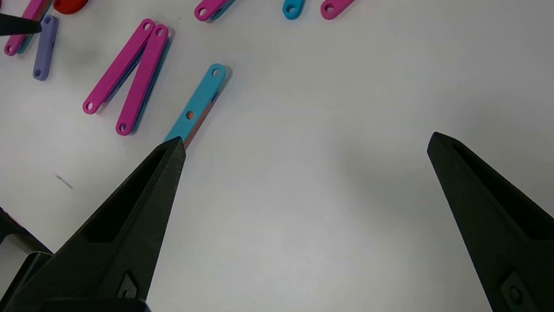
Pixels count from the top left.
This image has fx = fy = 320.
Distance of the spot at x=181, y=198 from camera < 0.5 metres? Yes
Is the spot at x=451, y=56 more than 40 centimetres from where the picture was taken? No
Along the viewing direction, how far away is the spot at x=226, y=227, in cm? Around 30.3 centimetres
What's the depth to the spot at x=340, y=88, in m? Around 0.294 metres
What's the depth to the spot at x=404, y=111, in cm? Around 27.4 centimetres
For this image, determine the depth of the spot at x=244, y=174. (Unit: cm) Around 30.7 centimetres
